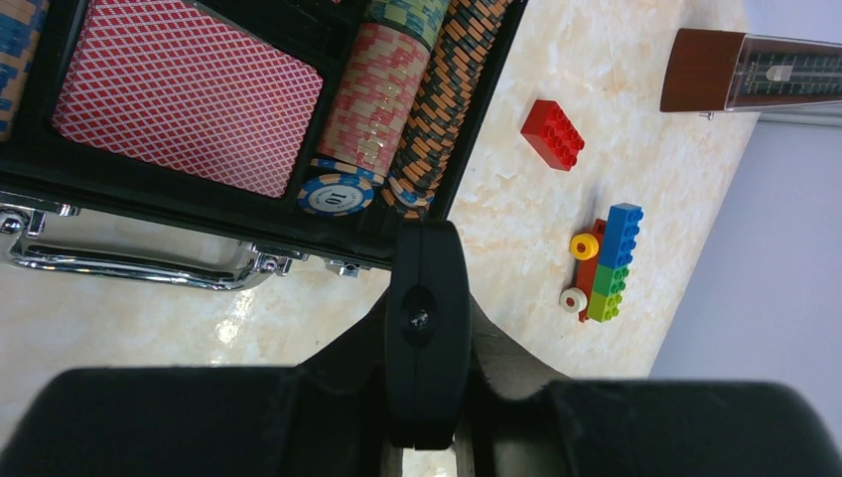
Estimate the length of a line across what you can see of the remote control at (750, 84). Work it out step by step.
Actual span: about 7.7 cm
Endpoints: (750, 111), (752, 35)
Span in pixels = sqrt((752 - 750)^2 + (111 - 35)^2) = 76 px
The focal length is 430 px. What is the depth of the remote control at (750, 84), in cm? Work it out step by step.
Distance from the camera = focal length * actual span / span in pixels = 430 * 7.7 / 76 = 43.6 cm
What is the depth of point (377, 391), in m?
0.083
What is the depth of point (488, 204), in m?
0.352
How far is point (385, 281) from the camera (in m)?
0.302
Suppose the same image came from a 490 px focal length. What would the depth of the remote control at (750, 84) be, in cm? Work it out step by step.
Distance from the camera = focal length * actual span / span in pixels = 490 * 7.7 / 76 = 49.6 cm
